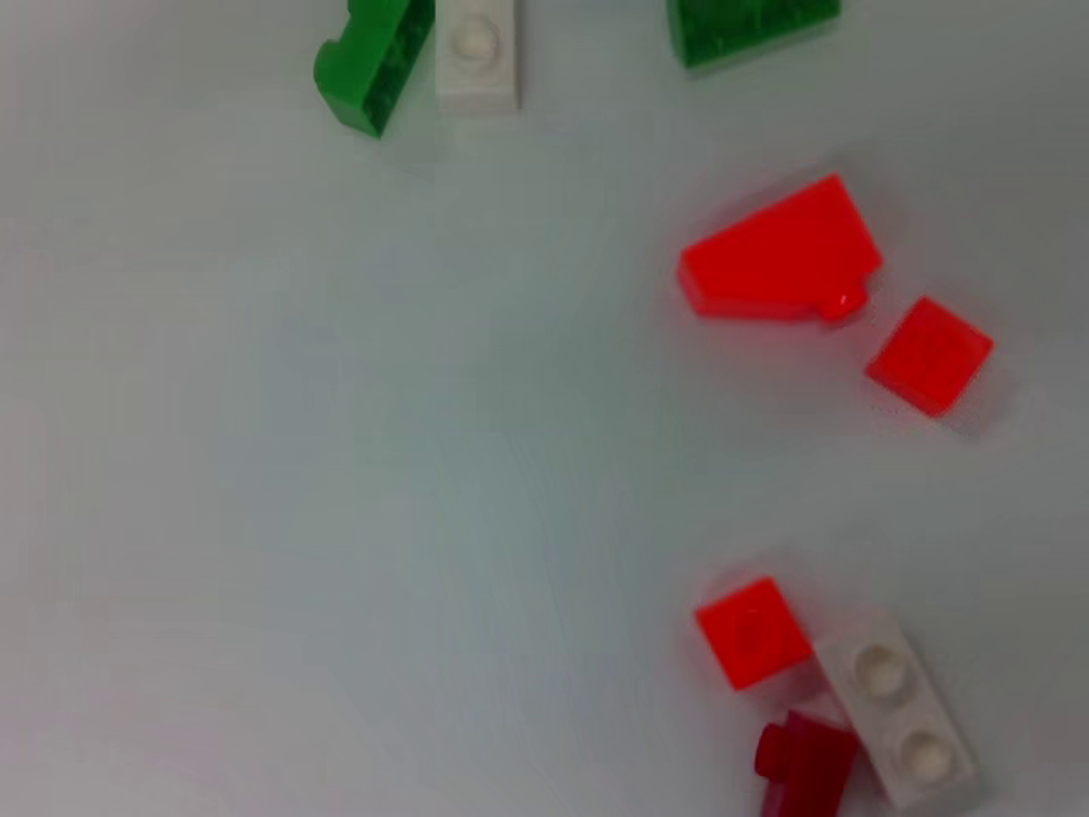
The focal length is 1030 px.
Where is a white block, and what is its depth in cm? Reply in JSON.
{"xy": [894, 705], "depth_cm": 18.3}
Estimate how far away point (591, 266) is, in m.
0.205
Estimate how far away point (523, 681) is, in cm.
19.4
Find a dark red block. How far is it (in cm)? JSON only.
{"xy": [803, 768], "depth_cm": 17.8}
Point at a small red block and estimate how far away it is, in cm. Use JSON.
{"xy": [752, 632], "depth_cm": 18.7}
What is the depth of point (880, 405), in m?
0.197
